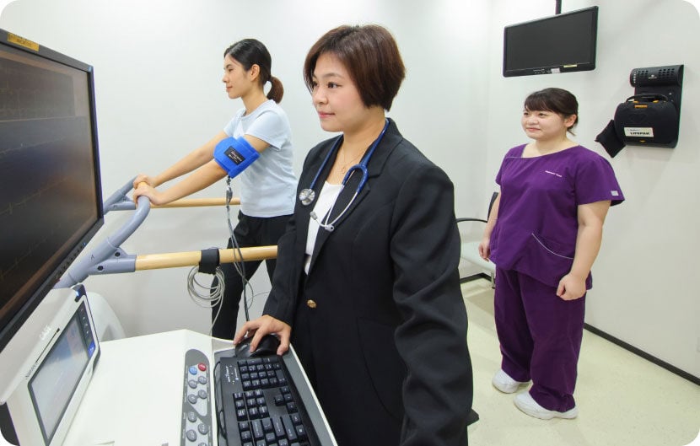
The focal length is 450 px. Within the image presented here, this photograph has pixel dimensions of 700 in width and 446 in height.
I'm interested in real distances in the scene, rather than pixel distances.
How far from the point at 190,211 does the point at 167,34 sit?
961 mm

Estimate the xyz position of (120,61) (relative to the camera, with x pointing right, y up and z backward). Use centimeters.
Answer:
(-116, 82, -229)

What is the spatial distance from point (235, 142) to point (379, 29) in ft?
2.94

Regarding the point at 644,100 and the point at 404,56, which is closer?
the point at 644,100

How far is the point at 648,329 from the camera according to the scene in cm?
262

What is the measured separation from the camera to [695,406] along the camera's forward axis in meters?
2.23

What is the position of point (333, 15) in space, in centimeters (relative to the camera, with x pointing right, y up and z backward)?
(-10, 128, -279)

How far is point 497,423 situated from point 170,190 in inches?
71.1

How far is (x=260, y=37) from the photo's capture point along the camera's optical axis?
260 centimetres

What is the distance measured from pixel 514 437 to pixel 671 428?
28.6 inches

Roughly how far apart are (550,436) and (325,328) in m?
1.54

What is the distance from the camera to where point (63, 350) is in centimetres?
74

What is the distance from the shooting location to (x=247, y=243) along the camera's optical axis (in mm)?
2262

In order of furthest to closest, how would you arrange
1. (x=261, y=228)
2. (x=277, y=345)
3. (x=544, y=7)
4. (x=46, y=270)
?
1. (x=544, y=7)
2. (x=261, y=228)
3. (x=277, y=345)
4. (x=46, y=270)

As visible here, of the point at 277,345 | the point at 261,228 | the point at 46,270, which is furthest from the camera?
the point at 261,228

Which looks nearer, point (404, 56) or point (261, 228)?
point (261, 228)

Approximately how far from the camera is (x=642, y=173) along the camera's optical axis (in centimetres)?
256

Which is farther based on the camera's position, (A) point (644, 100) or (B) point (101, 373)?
(A) point (644, 100)

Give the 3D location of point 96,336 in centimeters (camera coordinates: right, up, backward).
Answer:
(-51, -23, -91)

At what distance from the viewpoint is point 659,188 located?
248cm

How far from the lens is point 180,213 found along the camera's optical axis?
103 inches

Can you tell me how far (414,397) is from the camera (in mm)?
800

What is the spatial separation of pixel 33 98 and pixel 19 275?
0.30 meters
